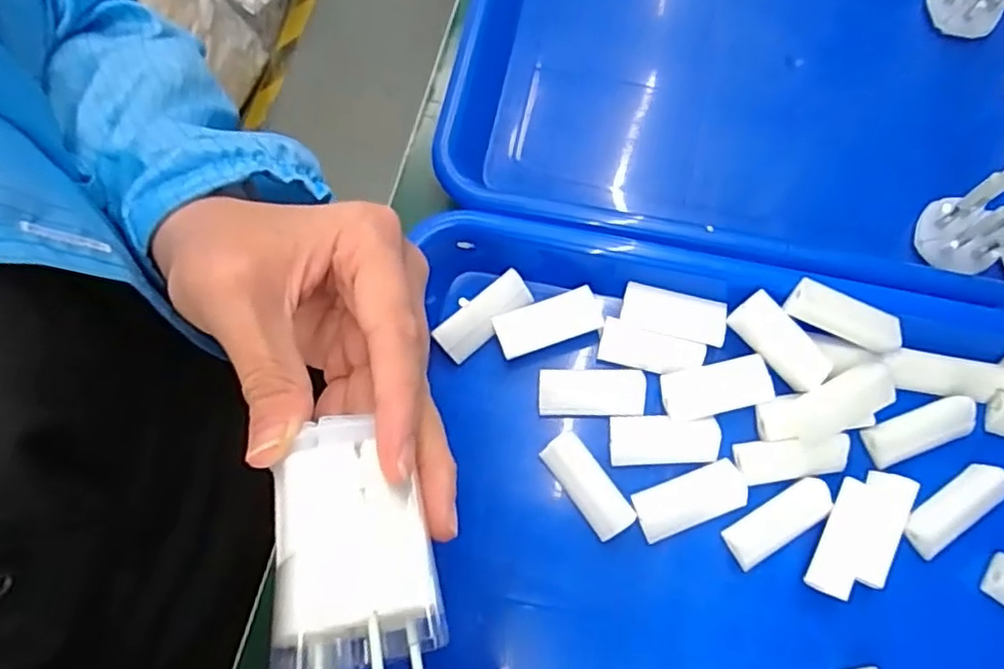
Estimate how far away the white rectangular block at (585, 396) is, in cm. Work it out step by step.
Edge pixels: (538, 393), (645, 393)
True size ≈ 4.6 cm
Size in pixels = 645 − 538 = 107 px
Focal length ≈ 640 px
Depth = focal length × true size / size in pixels = 640 × 4.6 / 107 = 27.5 cm
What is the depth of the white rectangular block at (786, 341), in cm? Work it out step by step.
Edge pixels: (741, 304), (822, 384)
True size ≈ 4.9 cm
Size in pixels = √((822 − 741)² + (384 − 304)²) = 114 px
Depth = focal length × true size / size in pixels = 640 × 4.9 / 114 = 27.5 cm
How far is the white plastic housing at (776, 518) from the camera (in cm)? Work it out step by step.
Edge pixels: (731, 554), (829, 488)
True size ≈ 4.9 cm
Size in pixels = √((829 − 731)² + (554 − 488)²) = 118 px
Depth = focal length × true size / size in pixels = 640 × 4.9 / 118 = 26.6 cm
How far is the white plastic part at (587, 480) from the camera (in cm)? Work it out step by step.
Edge pixels: (553, 438), (623, 532)
True size ≈ 4.9 cm
Size in pixels = √((623 − 553)² + (532 − 438)²) = 117 px
Depth = focal length × true size / size in pixels = 640 × 4.9 / 117 = 26.8 cm
